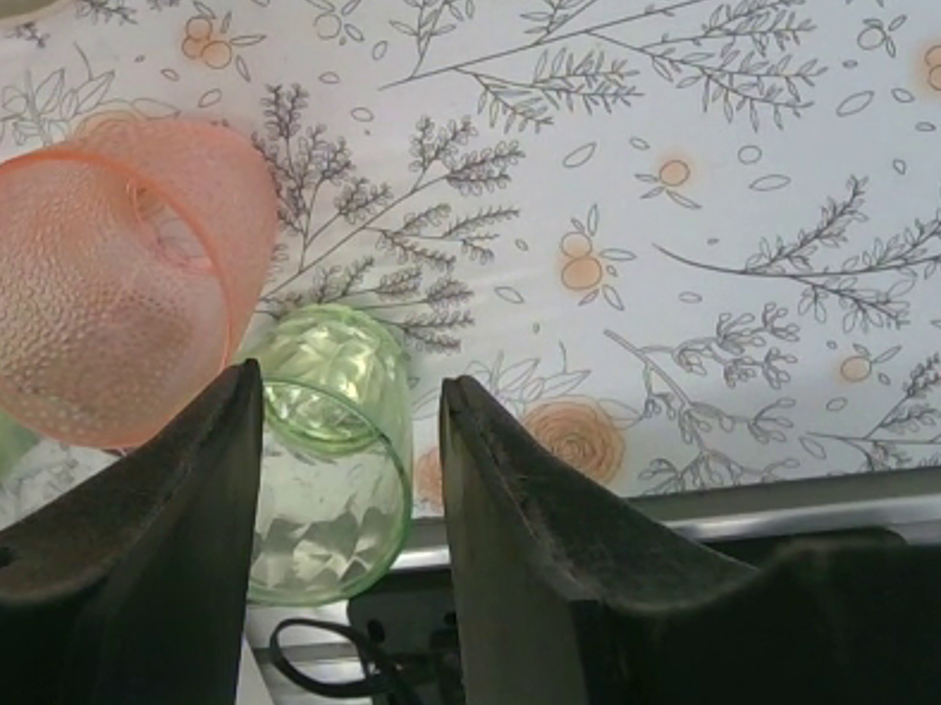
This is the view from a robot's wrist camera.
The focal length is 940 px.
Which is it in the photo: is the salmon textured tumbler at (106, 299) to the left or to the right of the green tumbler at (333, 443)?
Left.
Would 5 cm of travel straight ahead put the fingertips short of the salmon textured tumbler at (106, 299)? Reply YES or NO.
YES.
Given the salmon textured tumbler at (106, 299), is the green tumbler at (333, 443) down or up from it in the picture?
Down.
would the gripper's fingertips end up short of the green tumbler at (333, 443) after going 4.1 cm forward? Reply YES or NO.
YES.
